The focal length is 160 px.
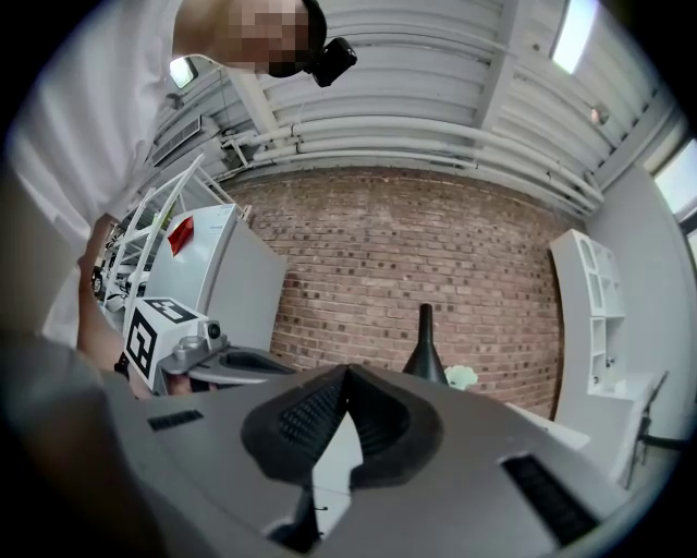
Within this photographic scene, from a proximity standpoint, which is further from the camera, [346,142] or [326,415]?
[346,142]

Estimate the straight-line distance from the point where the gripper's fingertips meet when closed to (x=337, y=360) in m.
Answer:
0.90

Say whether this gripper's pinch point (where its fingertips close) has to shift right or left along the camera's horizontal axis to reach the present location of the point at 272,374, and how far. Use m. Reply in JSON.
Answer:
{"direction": "left", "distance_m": 0.065}

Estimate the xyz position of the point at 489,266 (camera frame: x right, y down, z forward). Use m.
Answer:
(0.977, -0.083, 0.950)

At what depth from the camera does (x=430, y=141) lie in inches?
39.38

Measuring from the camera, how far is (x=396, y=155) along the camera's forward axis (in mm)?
1154

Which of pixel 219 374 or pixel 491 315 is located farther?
pixel 491 315

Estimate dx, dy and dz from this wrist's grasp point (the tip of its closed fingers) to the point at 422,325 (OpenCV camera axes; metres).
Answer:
(0.233, 0.096, 0.378)

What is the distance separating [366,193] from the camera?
48.85 inches

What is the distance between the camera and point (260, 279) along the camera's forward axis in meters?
0.78

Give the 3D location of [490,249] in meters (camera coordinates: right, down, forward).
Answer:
(1.035, -0.216, 0.986)

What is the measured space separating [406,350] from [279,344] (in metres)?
0.78

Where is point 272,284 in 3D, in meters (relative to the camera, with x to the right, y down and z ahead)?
(-0.443, 0.038, 0.889)

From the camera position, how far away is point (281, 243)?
3.879 feet

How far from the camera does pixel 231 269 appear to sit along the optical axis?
1.886ft

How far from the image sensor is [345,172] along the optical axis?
135.3 cm

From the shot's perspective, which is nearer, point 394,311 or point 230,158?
point 394,311

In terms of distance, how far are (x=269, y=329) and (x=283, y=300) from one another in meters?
0.22

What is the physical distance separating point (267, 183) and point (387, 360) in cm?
188.9

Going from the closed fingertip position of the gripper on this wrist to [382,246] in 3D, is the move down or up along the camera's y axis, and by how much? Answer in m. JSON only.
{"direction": "up", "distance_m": 0.264}

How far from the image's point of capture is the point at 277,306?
0.96m

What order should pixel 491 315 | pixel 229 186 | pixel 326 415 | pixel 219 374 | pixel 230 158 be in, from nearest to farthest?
pixel 326 415 → pixel 219 374 → pixel 491 315 → pixel 230 158 → pixel 229 186

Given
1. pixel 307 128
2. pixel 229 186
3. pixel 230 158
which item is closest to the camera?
pixel 307 128

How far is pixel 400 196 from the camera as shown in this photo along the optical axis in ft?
3.93

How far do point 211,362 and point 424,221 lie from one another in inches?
50.81

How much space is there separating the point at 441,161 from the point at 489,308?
1.23 m

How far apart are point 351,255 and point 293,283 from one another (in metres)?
0.43
